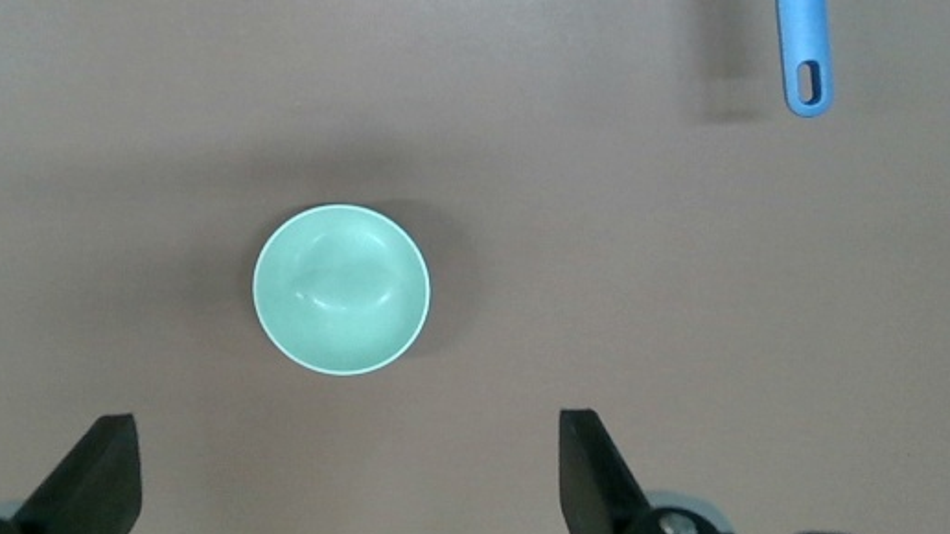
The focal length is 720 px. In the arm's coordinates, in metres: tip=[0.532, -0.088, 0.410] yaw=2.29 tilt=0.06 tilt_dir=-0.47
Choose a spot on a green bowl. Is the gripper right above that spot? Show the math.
Green bowl: pixel (343, 290)
Spot straight below the gripper: (406, 167)
Offset right in the image ≈ -0.052 m
Offset up in the image ≈ -0.101 m
Image right, in the arm's axes = (cos(yaw), sin(yaw)) = (cos(2.29), sin(2.29)) = (-0.659, 0.752)
Image up, in the arm's axes = (-sin(yaw), cos(yaw)) = (-0.752, -0.659)
Move = offset right * image right + offset up * image up = -0.052 * (-0.659, 0.752) + (-0.101) * (-0.752, -0.659) = (0.110, 0.027) m
Goal = tip + move = (0.532, -0.088) + (0.110, 0.027) = (0.642, -0.061) m
Length of the move = sqrt(0.110^2 + 0.027^2) = 0.113 m
Lined up (within 0.02 m)? 0.113 >= 0.02, so no
